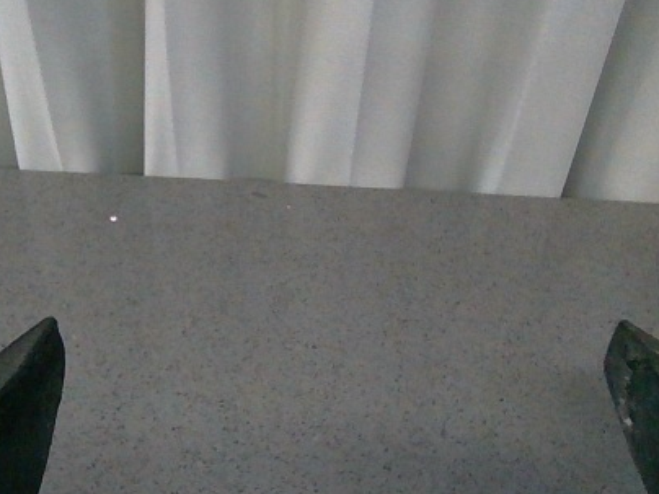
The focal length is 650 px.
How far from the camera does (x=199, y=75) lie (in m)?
0.604

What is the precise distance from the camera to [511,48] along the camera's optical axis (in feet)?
2.023

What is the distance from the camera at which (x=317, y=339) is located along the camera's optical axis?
1.636ft

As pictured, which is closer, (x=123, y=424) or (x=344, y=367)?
(x=123, y=424)

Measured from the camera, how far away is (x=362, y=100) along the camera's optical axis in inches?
24.94

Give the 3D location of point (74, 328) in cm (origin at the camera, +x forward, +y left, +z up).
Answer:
(48.0, 19.3, -6.2)

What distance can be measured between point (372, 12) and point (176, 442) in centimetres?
39.5

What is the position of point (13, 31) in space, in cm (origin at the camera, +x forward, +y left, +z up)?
(56.0, 28.9, 19.7)

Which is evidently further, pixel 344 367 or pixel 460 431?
pixel 344 367

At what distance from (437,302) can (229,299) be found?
17.1 cm

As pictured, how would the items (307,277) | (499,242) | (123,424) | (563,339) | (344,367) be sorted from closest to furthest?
(123,424)
(344,367)
(563,339)
(307,277)
(499,242)

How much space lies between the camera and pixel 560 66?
60.6 cm

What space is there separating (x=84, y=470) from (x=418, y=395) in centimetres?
22.3

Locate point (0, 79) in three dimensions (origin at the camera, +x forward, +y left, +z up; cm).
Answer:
(62.3, 33.4, 17.0)

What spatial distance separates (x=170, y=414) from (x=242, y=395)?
50mm

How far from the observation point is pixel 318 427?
43.0 centimetres

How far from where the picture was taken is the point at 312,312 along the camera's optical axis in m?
0.525

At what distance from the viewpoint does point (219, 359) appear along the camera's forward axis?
470 millimetres

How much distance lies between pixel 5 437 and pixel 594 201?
2.355 feet

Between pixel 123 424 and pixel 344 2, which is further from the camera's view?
pixel 344 2

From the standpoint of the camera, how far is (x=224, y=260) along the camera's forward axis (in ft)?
1.871

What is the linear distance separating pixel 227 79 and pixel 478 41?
0.794 ft

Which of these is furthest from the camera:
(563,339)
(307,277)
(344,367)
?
(307,277)
